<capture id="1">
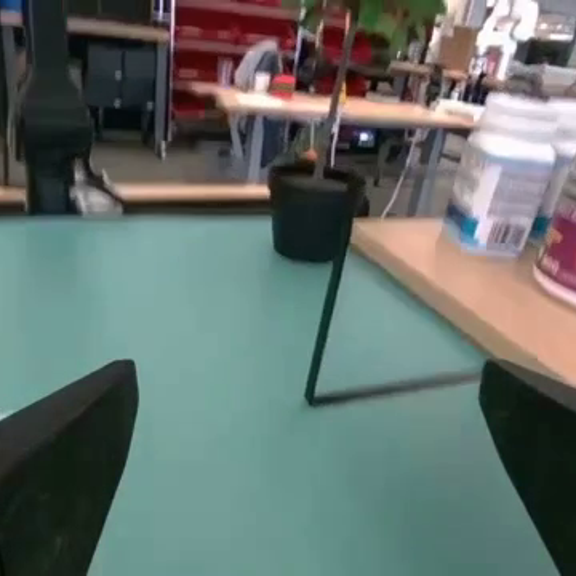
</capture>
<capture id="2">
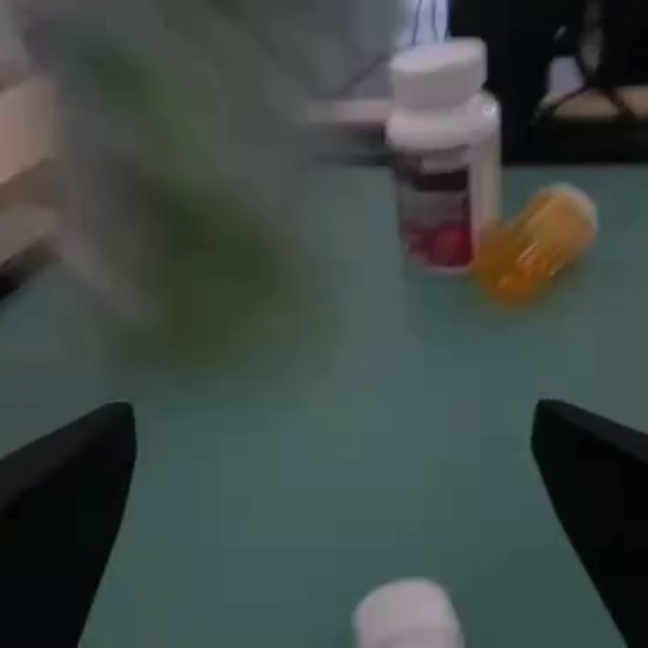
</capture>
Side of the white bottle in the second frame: right.
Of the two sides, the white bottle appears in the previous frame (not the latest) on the right.
